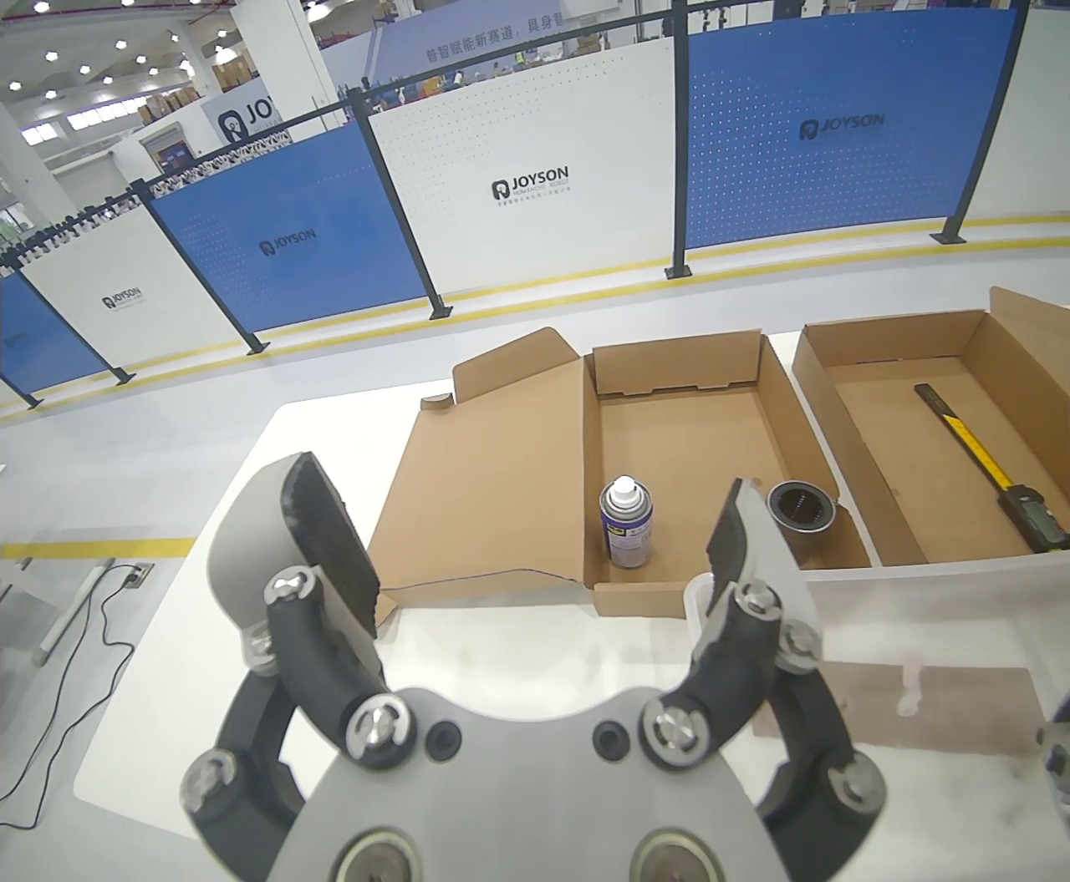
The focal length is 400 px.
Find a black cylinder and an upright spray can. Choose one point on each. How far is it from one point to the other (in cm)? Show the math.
Black cylinder: at (802, 509), depth ≈ 33.0 cm
Upright spray can: at (625, 531), depth ≈ 33.3 cm
Gap in the image plane ≈ 15.1 cm
Depth gap = 33.3 - 33.0 = 0.3 cm
Total distance = √(gap in the image plane² + depth gap²) = √(15.1² + 0.3²) = 15.1 cm
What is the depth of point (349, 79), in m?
1.989
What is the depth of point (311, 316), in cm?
271.6
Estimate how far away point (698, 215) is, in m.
2.086
